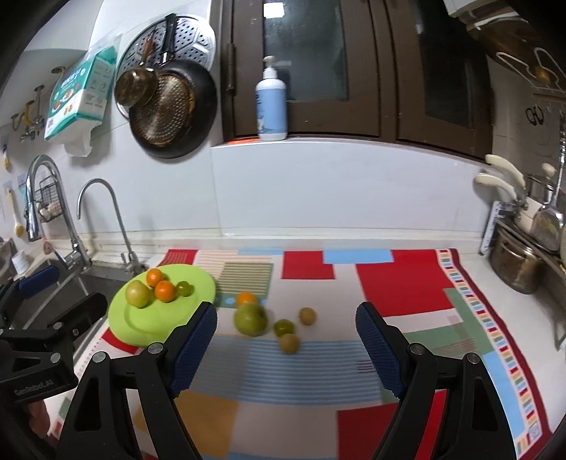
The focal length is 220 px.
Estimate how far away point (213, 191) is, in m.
0.45
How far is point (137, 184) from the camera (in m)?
0.45
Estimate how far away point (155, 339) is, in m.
0.26
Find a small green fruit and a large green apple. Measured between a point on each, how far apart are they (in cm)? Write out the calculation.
Small green fruit: pixel (184, 287), depth ≈ 35.7 cm
Large green apple: pixel (250, 319), depth ≈ 27.8 cm
Difference in the image plane ≈ 13.7 cm
Depth difference = 35.7 − 27.8 = 7.9 cm
Distance = √(difference in the image plane² + depth difference²) = √(13.7² + 7.9²) = 15.8 cm
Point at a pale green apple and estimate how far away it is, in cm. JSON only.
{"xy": [138, 293], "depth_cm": 31.4}
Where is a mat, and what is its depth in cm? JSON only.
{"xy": [389, 283], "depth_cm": 38.5}
